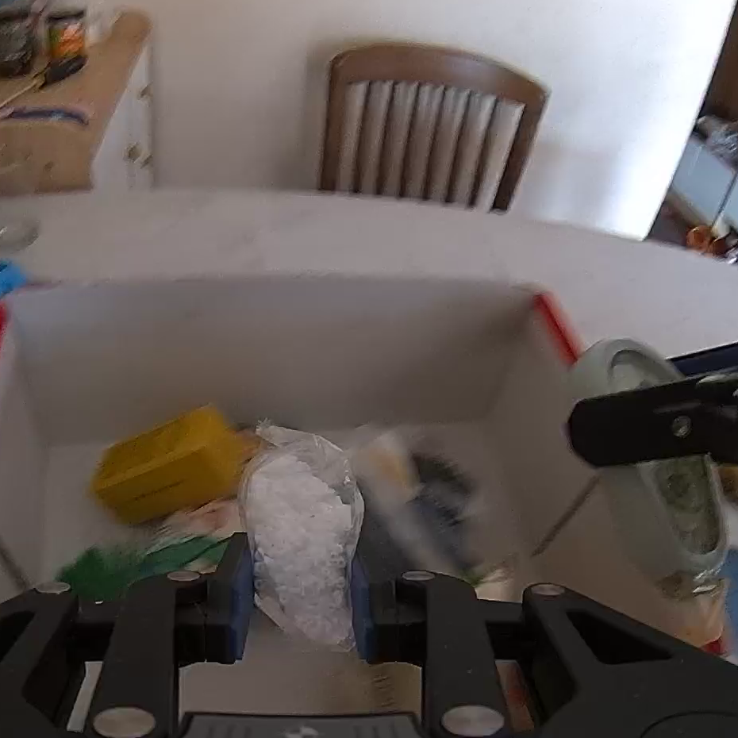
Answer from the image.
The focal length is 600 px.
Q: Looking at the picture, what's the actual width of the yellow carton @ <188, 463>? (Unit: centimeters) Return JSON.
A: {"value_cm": 4.1}
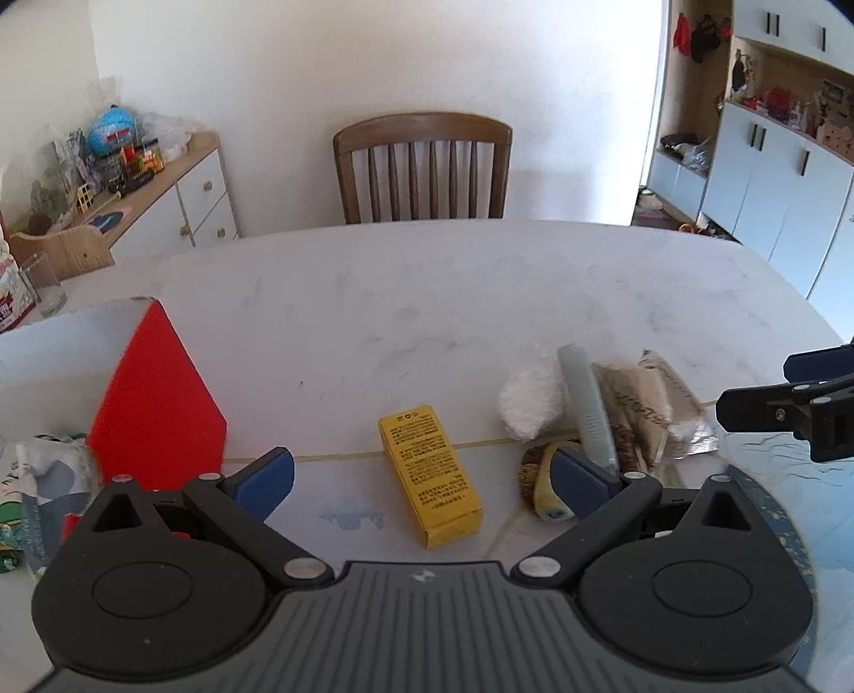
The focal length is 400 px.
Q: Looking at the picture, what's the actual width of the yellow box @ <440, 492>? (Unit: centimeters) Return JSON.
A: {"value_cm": 3.0}
